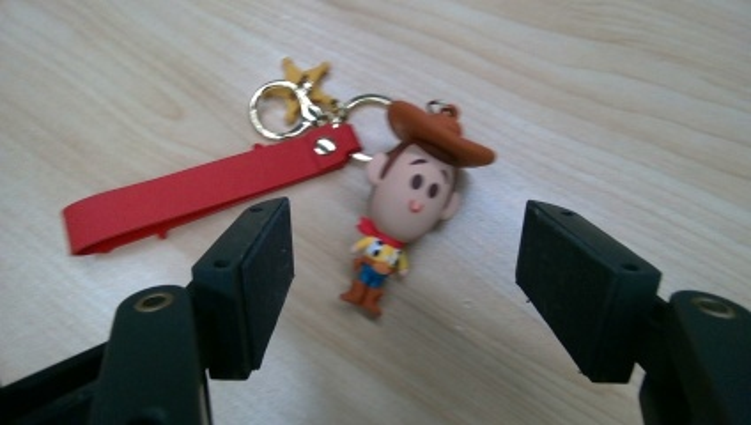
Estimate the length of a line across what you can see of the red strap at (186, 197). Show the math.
Actual size ~ 10.6 cm
Edges: (68, 234), (359, 145)
Apparent size = sqrt((359 - 68)**2 + (234 - 145)**2) = 304 px
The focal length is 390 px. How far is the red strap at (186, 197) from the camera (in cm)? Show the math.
Depth = focal length * actual size / apparent size = 390 * 10.6 / 304 = 13.6 cm
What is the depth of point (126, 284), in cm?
13.7
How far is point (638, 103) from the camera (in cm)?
16.3
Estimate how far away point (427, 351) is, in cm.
13.3
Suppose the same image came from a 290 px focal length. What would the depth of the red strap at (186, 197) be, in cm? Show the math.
Depth = focal length * actual size / apparent size = 290 * 10.6 / 304 = 10.1 cm
